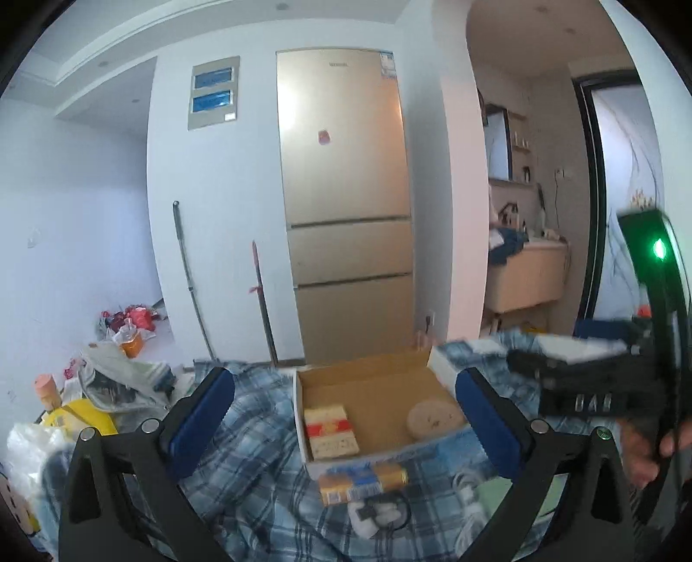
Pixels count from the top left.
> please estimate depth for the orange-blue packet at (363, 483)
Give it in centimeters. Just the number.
20.3
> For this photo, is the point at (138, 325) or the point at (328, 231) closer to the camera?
point at (328, 231)
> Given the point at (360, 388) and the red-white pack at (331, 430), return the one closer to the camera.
red-white pack at (331, 430)
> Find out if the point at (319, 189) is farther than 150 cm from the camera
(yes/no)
No.
